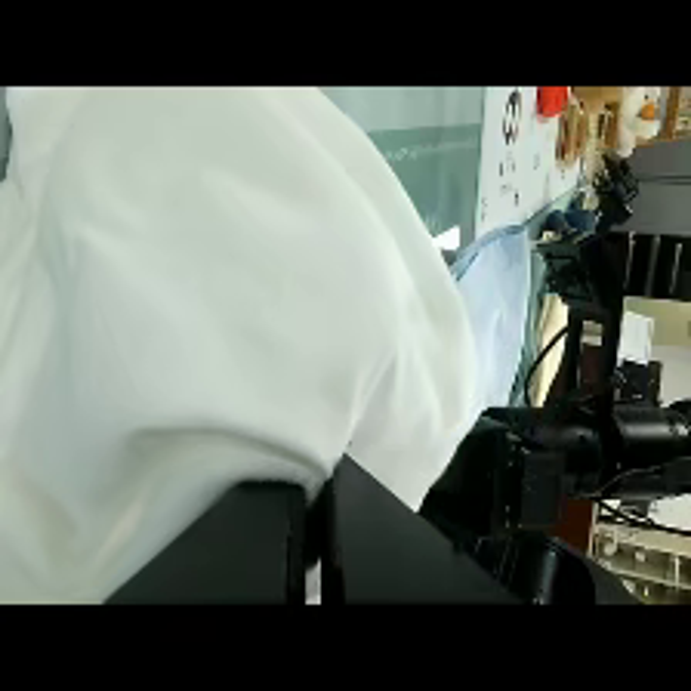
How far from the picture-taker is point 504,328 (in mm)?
753

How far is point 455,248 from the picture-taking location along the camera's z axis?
0.741 metres

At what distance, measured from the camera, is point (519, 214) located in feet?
3.367

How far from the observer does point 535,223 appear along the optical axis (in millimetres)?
1156

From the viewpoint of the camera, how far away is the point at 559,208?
4.499ft

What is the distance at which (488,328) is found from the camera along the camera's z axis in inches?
28.27

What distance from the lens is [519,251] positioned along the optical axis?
0.741 meters

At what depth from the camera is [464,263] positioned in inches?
26.16
